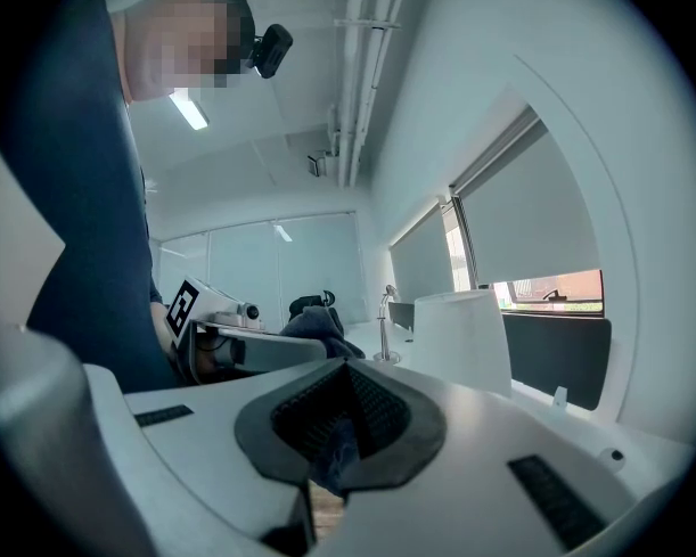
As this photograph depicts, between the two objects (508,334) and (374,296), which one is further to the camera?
(374,296)

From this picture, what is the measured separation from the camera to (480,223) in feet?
2.67

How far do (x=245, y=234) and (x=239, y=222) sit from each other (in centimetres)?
23.3

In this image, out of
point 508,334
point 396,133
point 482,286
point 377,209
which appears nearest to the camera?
point 508,334

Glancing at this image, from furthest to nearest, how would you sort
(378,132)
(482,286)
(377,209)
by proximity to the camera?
1. (377,209)
2. (378,132)
3. (482,286)

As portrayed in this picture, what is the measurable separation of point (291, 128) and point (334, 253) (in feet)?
6.99

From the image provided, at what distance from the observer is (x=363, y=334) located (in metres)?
1.70

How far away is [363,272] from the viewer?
97.85 inches

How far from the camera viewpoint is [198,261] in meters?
2.45

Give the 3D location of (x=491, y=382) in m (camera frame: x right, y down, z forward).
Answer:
(0.161, 0.118, 0.142)

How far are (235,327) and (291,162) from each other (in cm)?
329.4

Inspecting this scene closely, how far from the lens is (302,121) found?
77.62 inches

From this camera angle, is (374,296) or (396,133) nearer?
(396,133)

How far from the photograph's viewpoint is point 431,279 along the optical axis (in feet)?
4.51

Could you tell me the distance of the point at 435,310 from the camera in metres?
0.18

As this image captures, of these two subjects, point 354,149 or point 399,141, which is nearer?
point 399,141

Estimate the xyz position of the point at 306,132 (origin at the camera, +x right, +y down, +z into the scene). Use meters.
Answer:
(-0.719, -2.512, 2.402)

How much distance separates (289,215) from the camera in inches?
99.15

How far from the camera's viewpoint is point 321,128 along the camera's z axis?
2146 mm

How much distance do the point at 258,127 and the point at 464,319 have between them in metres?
3.29

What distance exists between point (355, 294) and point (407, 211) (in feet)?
4.62

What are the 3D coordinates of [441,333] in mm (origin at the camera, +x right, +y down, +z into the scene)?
(106, 62, 176)

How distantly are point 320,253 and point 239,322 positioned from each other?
2.38 metres
